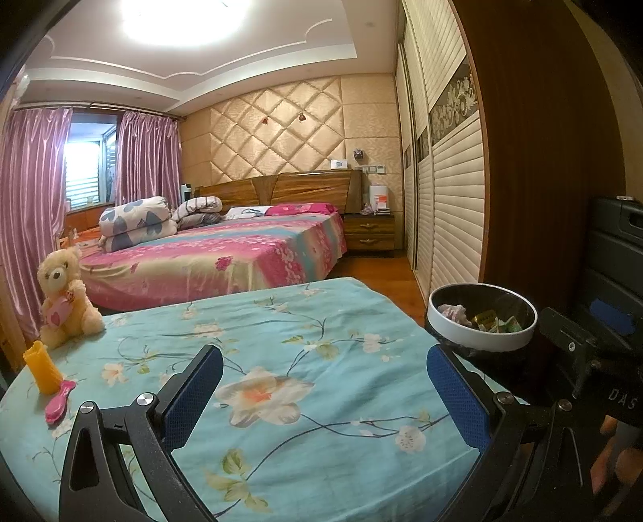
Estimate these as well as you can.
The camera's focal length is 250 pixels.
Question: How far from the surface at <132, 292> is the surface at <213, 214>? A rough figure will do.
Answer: about 1312 millimeters

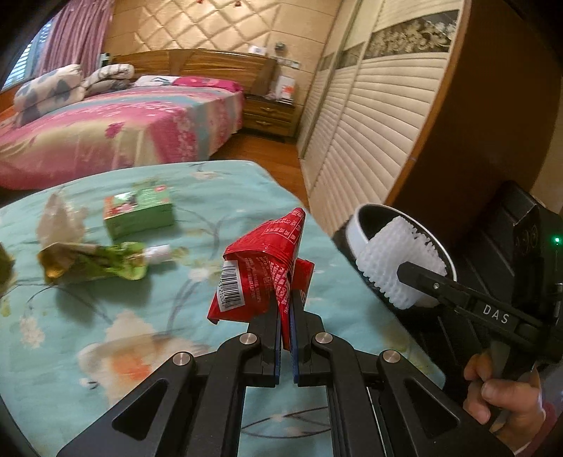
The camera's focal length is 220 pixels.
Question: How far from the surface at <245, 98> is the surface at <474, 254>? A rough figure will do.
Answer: about 2218 millimeters

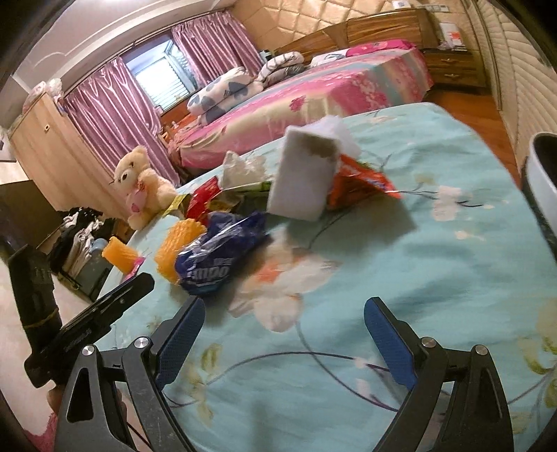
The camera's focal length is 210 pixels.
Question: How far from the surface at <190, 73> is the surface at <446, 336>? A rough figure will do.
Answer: about 3729 millimeters

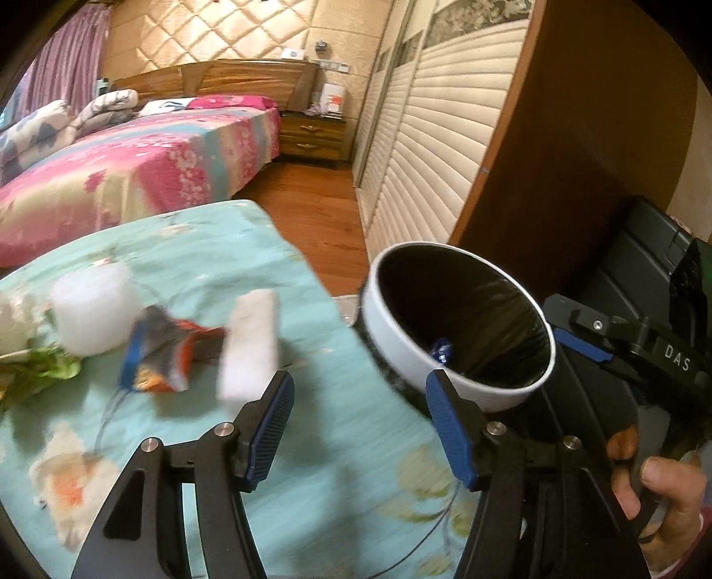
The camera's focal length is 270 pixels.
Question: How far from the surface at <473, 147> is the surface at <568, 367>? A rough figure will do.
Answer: about 479 millimeters

